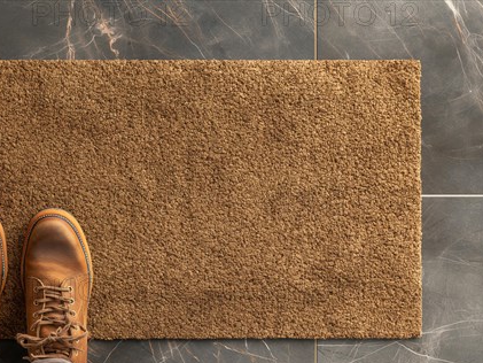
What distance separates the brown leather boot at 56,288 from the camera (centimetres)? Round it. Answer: 112 cm
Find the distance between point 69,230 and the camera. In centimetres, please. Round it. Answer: 112 cm
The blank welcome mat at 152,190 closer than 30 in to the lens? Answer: no
